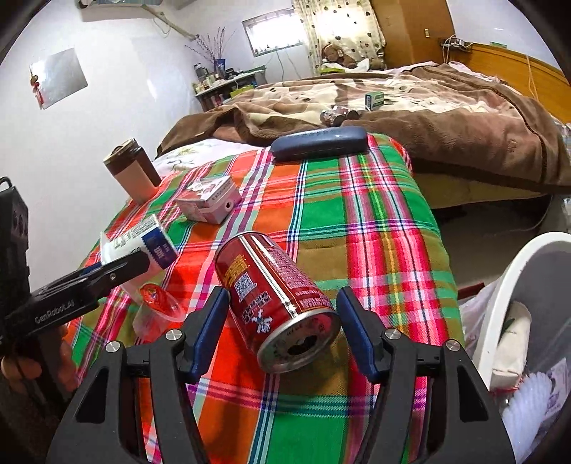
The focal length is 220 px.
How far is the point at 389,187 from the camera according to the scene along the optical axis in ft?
0.687

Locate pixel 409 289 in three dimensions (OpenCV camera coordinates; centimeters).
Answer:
(9.0, 3.6, 13.0)

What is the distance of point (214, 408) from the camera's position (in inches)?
4.34

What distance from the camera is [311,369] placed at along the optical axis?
11.7cm

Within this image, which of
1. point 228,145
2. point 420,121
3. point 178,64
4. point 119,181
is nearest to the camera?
point 119,181

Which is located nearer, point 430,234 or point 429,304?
point 429,304

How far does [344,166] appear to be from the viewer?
26.1 cm

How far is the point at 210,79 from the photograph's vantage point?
192.0 centimetres

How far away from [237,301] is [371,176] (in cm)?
20.3

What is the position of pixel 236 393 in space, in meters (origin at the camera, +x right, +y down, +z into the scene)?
(-0.029, 0.104, 0.117)

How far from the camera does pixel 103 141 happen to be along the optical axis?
97.8cm

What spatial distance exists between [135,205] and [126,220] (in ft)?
0.177

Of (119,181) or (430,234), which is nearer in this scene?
(430,234)

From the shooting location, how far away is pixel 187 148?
2.387ft

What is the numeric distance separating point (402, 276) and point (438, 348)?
80mm

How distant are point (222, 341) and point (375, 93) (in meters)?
0.818

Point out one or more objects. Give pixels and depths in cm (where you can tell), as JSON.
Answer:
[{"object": "clear plastic lid", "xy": [156, 311]}, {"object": "white bin", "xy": [507, 285]}, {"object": "red drink can", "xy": [275, 292], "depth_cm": 10.3}]

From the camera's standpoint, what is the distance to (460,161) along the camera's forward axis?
399mm
